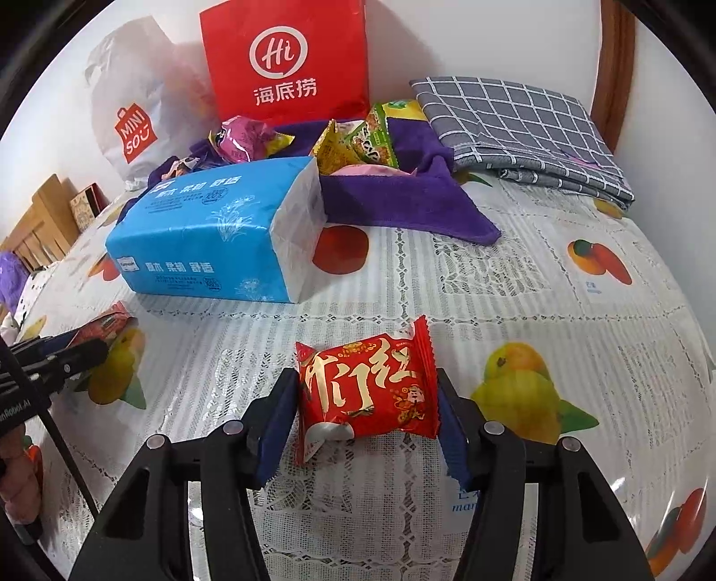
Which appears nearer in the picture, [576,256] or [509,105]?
[576,256]

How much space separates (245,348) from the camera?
0.14 m

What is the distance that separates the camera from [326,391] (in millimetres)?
100

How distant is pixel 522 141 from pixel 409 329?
0.32 meters

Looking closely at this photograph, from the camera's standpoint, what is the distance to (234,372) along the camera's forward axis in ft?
0.43

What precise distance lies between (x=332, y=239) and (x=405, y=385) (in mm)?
127

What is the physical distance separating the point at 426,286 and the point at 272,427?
0.389ft

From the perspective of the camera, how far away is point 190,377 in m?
0.13

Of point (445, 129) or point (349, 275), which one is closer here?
point (349, 275)

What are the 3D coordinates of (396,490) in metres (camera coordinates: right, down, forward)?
(0.013, 0.074, 0.090)

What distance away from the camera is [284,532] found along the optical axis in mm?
78

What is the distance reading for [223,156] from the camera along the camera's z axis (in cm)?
25.8

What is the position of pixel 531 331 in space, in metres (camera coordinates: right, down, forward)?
(0.096, 0.016, 0.137)

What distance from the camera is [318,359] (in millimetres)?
109

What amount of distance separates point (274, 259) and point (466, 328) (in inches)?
4.18

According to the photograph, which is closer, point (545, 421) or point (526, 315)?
point (545, 421)

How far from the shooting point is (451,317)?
0.481 feet
